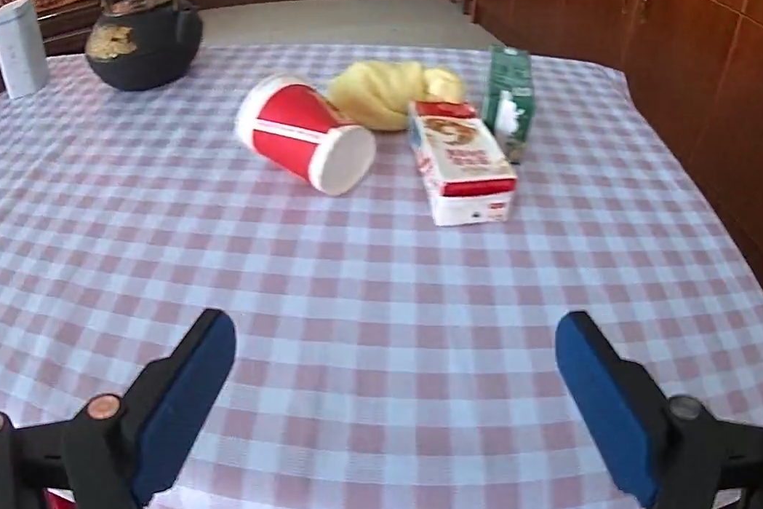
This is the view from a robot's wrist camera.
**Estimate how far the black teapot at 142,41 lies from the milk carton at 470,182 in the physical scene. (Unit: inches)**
I get 14.5in.

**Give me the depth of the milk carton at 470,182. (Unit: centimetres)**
Roughly 26.8cm from the viewpoint.

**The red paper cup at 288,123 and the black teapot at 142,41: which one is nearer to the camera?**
The red paper cup is closer to the camera.

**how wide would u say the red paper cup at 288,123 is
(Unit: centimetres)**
It's about 5.3cm across.

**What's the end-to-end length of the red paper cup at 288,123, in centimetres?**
10.1cm.

